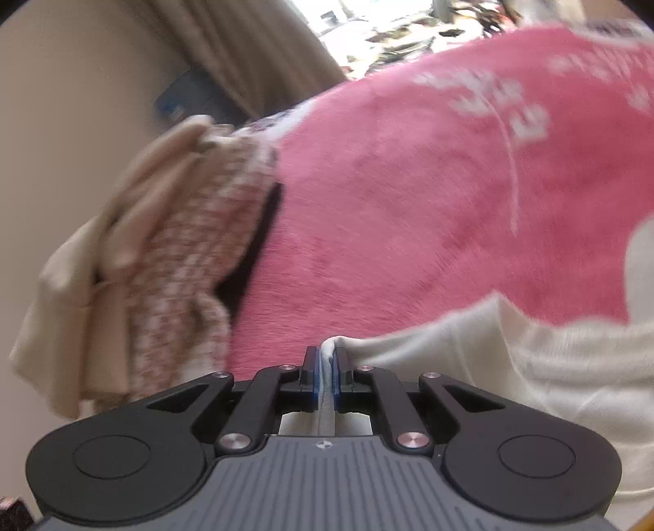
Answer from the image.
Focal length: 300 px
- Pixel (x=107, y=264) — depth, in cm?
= 16.3
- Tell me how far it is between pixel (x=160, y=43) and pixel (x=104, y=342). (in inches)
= 53.1
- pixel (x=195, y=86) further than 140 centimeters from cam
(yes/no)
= no
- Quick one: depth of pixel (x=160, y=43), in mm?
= 843
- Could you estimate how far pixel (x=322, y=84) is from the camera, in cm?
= 104.8
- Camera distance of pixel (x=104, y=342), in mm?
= 161
